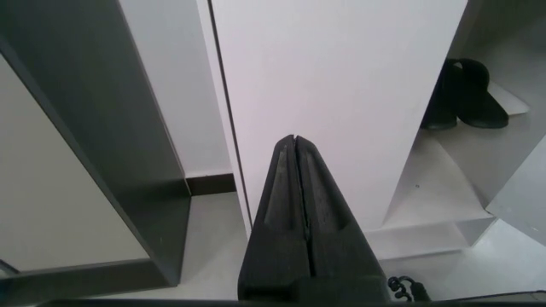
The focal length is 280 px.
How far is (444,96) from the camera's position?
17.96 inches

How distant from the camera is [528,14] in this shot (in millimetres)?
438

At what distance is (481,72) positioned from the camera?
0.466 meters

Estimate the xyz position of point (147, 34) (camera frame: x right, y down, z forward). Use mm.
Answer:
(-224, -226, 511)

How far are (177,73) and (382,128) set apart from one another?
0.408 m

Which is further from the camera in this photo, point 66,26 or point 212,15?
point 66,26

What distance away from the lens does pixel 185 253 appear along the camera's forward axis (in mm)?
683

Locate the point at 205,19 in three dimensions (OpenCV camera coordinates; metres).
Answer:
(-0.058, -0.124, 0.249)

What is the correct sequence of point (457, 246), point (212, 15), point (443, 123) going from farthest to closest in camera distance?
point (457, 246)
point (443, 123)
point (212, 15)

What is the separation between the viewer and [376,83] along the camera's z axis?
1.035 feet

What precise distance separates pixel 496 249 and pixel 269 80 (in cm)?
68.3

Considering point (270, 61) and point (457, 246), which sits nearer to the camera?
point (270, 61)

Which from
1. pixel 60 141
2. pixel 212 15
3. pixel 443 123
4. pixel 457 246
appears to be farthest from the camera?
pixel 457 246

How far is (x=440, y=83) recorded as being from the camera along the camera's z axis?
47.3cm

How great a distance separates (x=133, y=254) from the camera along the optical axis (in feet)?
1.653

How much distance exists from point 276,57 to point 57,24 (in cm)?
25.1

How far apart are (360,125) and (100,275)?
57.4 cm

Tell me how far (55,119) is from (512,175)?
677mm

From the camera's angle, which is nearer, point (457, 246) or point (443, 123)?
point (443, 123)

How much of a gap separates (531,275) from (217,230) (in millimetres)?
703

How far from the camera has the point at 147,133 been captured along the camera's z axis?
1.745ft

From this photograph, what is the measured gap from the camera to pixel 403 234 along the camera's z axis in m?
0.637

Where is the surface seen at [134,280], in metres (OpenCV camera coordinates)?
(-0.278, 0.250, 0.576)
